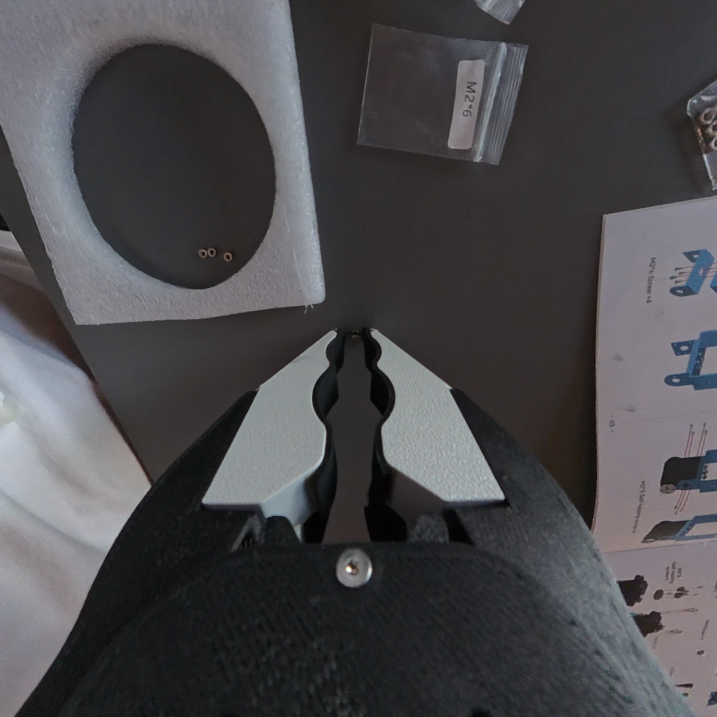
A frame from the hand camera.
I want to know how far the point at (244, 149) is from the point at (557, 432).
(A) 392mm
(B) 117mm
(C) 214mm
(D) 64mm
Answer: (C) 214mm
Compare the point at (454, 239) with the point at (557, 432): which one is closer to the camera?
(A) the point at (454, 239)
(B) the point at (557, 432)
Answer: (A) the point at (454, 239)
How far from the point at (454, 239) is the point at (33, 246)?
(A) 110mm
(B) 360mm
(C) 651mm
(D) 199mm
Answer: (D) 199mm
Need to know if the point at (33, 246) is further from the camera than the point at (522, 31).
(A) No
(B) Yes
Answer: (B) Yes
